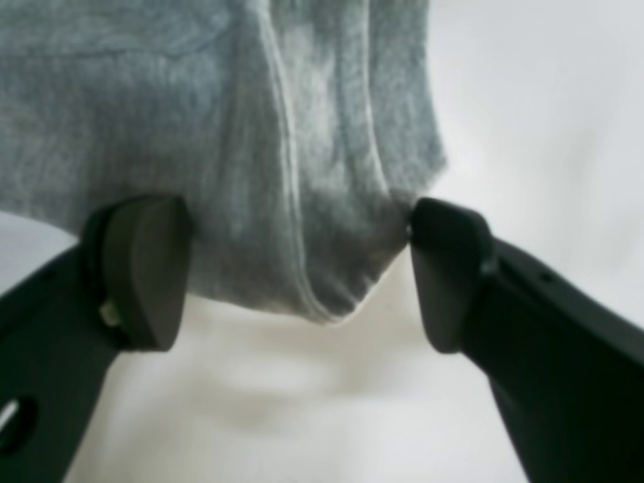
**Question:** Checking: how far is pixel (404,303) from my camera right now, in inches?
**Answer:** The camera is 5.3 inches from pixel (404,303).

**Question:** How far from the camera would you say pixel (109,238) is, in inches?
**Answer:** Around 2.7 inches.

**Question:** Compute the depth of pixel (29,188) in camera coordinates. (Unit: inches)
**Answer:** Maybe 3.8 inches.

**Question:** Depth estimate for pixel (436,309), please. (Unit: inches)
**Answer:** Its depth is about 3.4 inches.

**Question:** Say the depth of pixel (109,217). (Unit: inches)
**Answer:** 2.8 inches or so.

